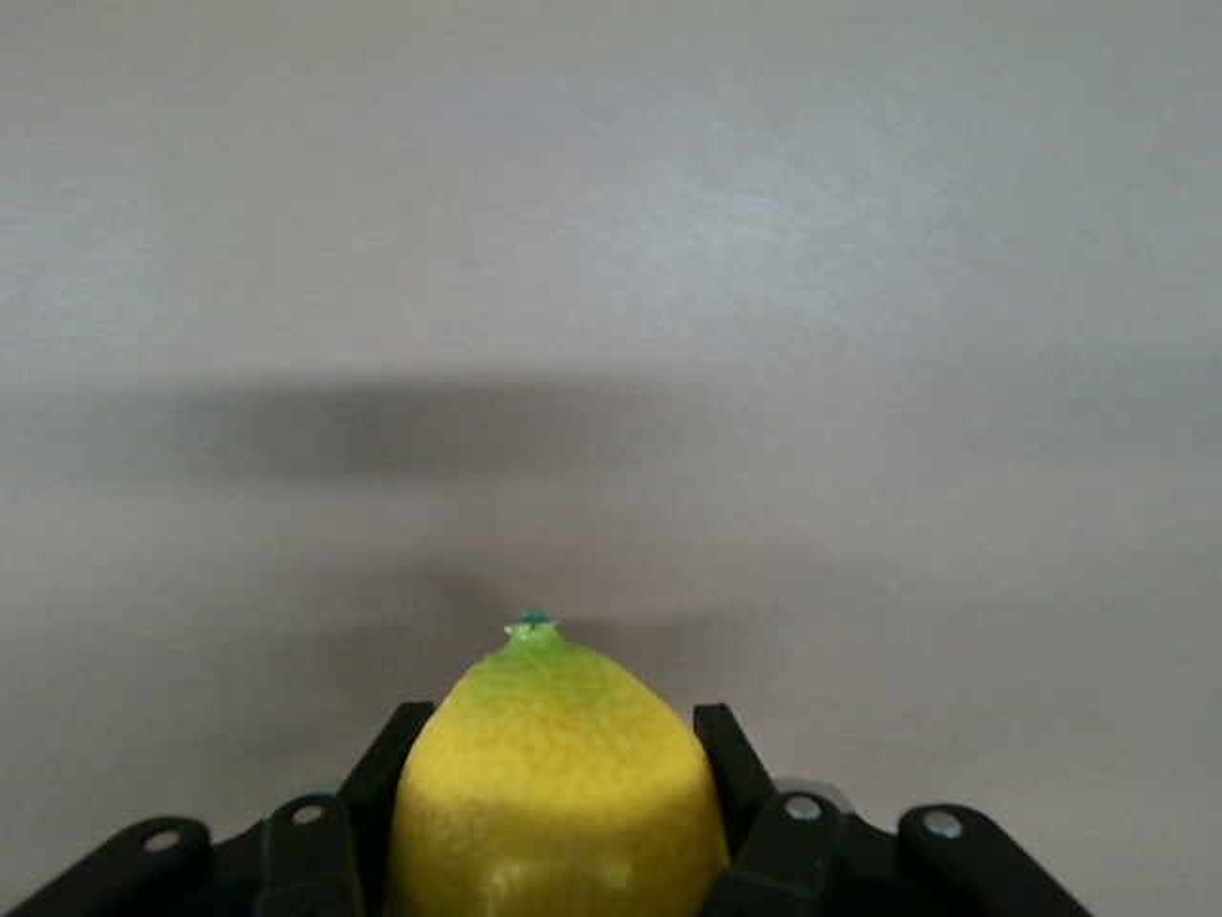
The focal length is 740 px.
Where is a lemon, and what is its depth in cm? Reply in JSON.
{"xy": [558, 793], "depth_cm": 11.1}
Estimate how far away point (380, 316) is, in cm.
21.0
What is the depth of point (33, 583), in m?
0.222
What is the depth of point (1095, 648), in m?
0.231
